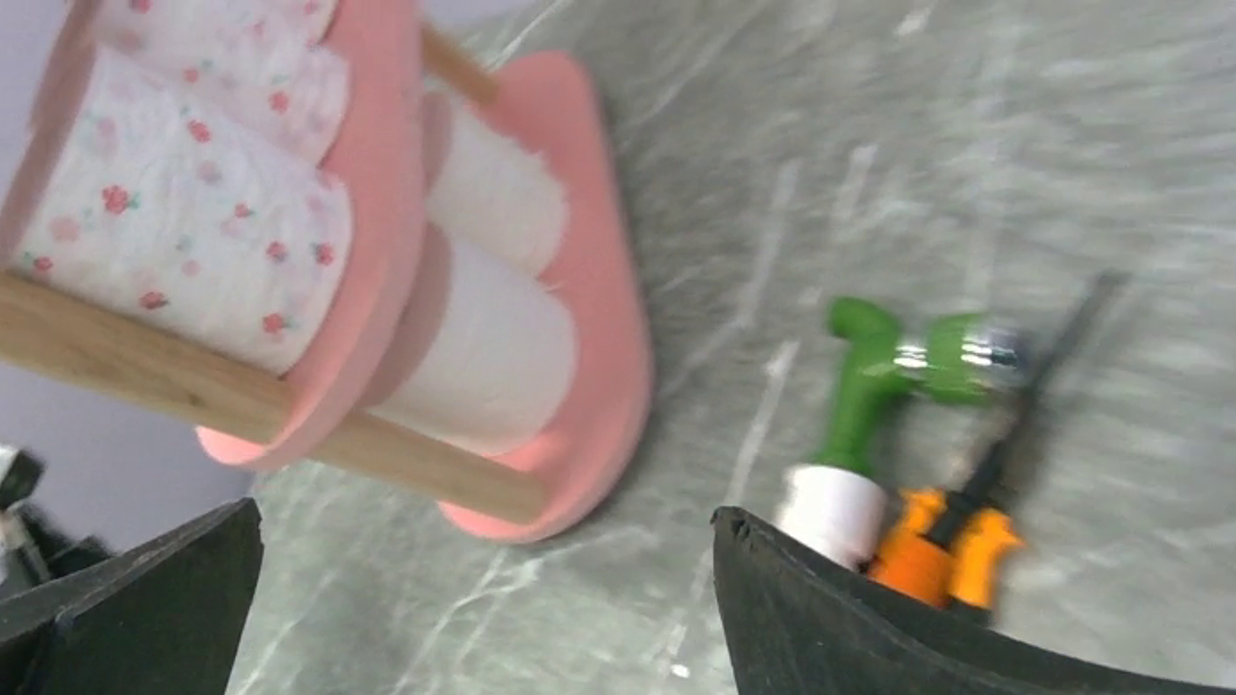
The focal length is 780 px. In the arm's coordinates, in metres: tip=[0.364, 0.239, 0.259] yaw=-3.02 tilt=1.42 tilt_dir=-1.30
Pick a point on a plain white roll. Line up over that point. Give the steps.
Plain white roll: at (482, 392)
Where the gripper would land: (941, 680)
Offset right in the image: about -0.168 m
Offset up in the image: about 0.163 m
Image right, in the arm's axes = (cos(yaw), sin(yaw)) = (cos(-3.02), sin(-3.02)) = (-0.993, -0.121)
Image up, in the arm's axes = (-sin(yaw), cos(yaw)) = (0.121, -0.993)
Move = offset right * image right + offset up * image up = -0.168 * (-0.993, -0.121) + 0.163 * (0.121, -0.993) = (0.187, -0.142) m
Goal = tip + move = (0.364, 0.239) + (0.187, -0.142) = (0.551, 0.097) m
Length of the move = sqrt(0.187^2 + (-0.142)^2) = 0.235 m
Lined up before the move (within 0.02 m)? 0.235 >= 0.02, so no
